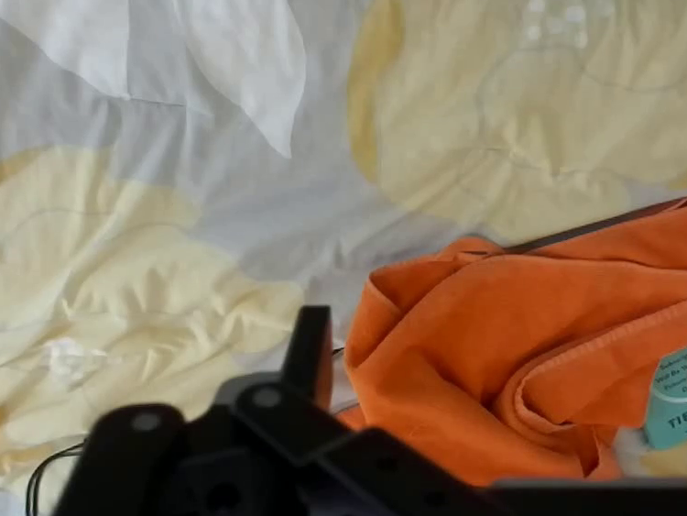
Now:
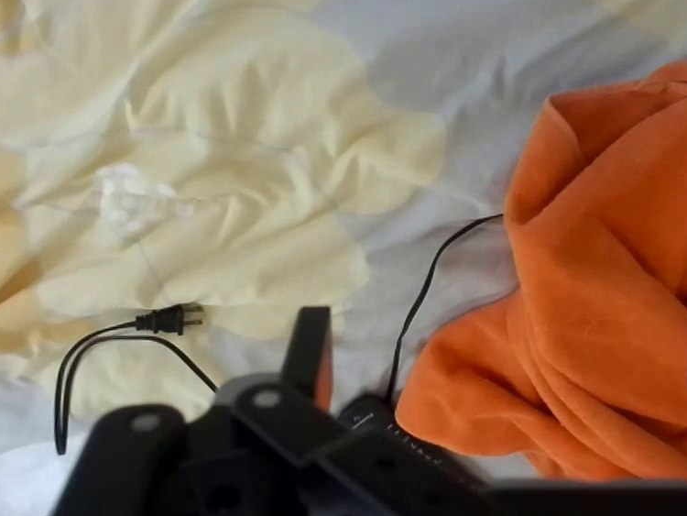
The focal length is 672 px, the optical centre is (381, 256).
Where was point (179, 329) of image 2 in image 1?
hidden
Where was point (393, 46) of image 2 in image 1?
[256, 243]
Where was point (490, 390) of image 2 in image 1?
hidden
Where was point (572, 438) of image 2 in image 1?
hidden
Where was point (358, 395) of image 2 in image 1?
hidden
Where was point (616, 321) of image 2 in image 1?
[432, 425]
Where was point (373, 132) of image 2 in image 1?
[249, 297]
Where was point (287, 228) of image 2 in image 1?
[194, 366]
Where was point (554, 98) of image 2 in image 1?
[373, 273]
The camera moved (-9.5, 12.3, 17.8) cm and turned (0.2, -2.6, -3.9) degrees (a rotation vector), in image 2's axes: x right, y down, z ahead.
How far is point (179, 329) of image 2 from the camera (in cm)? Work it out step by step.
In image 1: hidden, so can't triangulate
Estimated depth: about 54.2 cm
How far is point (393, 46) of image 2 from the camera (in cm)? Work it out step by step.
In image 1: (256, 243)
Lens distortion: small
With the camera's turn undone = (256, 243) rotated by (-0.2, 2.6, 3.9) degrees = (288, 238)
Shift in y = 238 - 46 = 192 px
Pixels from centre = 238 - 256 = -18 px
Depth = (focal length * move down - pixels from centre * move ahead) / shift = (672 * 12.3 - (-18) * 17.8) / 192 = (8265.6 - (-320.4)) / 192 = 8586 / 192 = 44.7 cm
